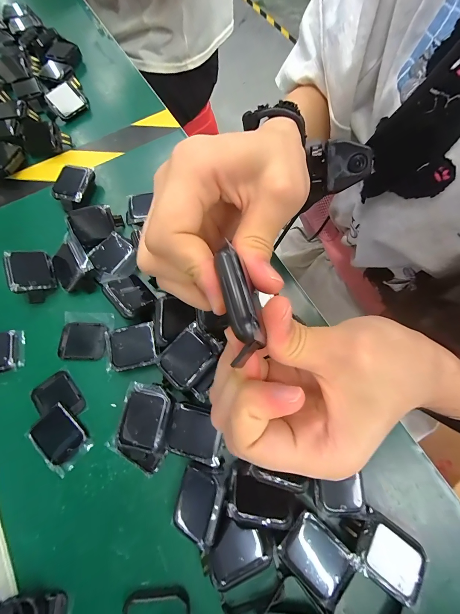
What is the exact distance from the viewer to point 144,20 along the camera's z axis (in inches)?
20.04

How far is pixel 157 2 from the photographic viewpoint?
48.5cm

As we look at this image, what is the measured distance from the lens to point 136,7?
529 millimetres

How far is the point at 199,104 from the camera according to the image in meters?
0.69

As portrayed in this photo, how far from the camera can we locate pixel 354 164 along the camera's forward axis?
0.545 feet

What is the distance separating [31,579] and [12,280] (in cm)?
22.0

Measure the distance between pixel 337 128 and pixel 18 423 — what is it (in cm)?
36.8

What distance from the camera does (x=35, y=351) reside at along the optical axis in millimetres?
229

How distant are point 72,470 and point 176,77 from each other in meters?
0.79

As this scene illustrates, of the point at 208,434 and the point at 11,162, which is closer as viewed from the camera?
the point at 208,434

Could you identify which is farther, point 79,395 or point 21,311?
point 21,311

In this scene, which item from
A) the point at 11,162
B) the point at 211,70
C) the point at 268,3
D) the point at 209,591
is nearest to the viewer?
the point at 209,591

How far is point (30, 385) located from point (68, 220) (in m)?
0.15

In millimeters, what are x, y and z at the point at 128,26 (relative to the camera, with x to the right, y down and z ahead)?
(-221, -608, 532)

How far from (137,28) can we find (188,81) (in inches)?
5.49

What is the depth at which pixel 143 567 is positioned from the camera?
18.7 cm

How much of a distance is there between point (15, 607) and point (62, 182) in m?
0.33

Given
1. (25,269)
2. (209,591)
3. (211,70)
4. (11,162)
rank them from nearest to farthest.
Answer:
(209,591) → (25,269) → (11,162) → (211,70)

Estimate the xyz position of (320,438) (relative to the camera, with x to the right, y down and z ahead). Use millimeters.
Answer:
(36, 52, 106)

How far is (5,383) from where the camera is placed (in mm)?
220

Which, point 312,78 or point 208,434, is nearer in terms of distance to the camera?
point 208,434

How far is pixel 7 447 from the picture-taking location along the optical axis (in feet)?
0.68

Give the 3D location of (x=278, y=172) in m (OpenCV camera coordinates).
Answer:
(0.022, -0.061, 0.115)
